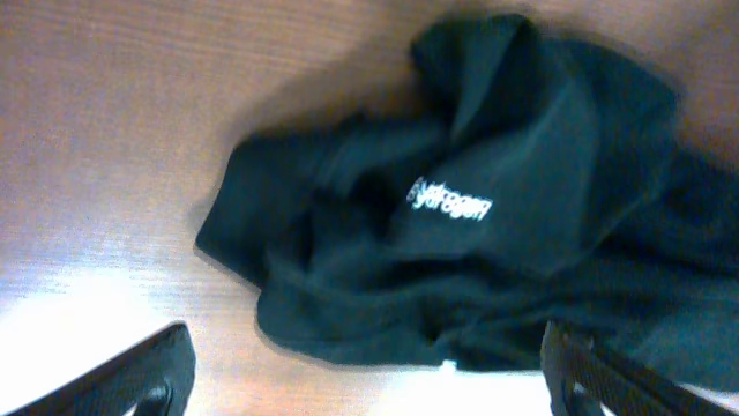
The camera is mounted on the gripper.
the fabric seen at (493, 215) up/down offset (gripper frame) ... down by 2 cm
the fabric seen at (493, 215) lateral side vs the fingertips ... right
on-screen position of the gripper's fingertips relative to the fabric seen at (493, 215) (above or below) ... below
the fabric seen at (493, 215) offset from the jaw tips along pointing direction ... 11 cm
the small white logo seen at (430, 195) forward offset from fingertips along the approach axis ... 10 cm
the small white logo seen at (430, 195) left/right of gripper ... right
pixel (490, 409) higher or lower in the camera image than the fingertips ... lower
